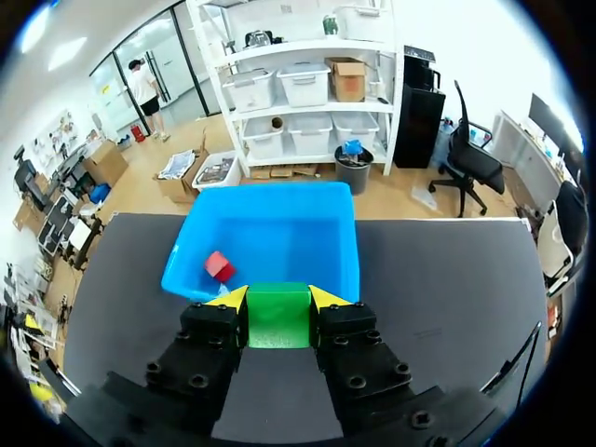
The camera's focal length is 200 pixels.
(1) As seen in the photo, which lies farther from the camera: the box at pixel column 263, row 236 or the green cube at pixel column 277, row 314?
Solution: The box.
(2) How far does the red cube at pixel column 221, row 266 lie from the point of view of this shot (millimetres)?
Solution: 245 millimetres.
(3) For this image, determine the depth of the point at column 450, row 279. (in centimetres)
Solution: 20.0 centimetres.
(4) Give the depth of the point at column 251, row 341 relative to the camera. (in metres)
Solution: 0.088 metres.
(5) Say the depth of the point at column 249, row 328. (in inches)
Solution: 3.6 inches.
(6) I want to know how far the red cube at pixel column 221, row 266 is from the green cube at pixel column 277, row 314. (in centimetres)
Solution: 17.5 centimetres.
